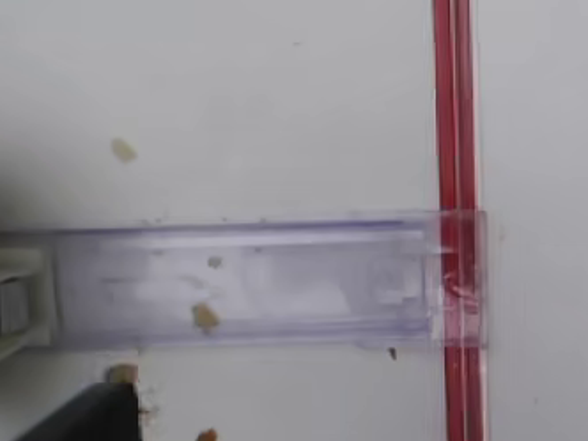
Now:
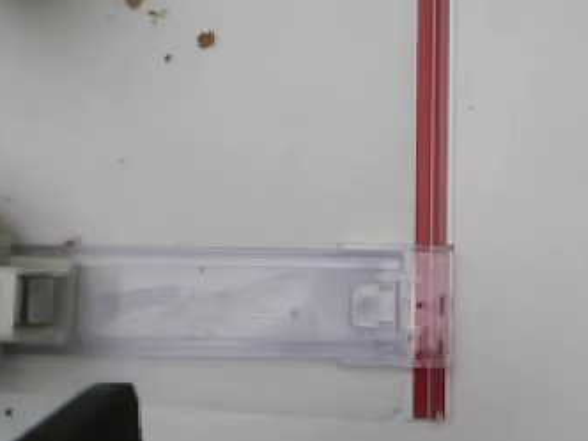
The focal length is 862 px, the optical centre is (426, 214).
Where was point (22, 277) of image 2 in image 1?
out of view
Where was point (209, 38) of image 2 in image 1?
[210, 437]
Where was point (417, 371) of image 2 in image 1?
out of view
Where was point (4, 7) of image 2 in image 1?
out of view
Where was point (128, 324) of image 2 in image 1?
out of view
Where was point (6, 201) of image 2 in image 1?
out of view
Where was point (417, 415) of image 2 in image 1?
out of view
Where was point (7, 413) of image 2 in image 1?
out of view
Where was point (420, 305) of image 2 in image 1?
out of view
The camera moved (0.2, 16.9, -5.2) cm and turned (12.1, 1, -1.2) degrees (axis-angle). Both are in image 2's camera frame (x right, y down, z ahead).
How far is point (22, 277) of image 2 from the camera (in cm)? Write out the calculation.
Match in image 1: out of view, so can't triangulate
Estimated depth ≈ 23.4 cm
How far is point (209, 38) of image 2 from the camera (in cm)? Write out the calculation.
Match in image 1: (210, 437)
Lens distortion: small
Corrected for the turn = (210, 437) rotated by (-12.1, -1, 1.2) degrees = (168, 642)
Parallax in y = 642 − 38 = 604 px
Pixels from centre = 642 − 214 = 428 px
Depth = (focal length × move down − pixels from centre × move ahead) / parallax = (862 × 16.9 − 428 × (-5.2)) / 604 = (14567.8 − (-2225.6)) / 604 = 16793.4 / 604 = 27.8 cm
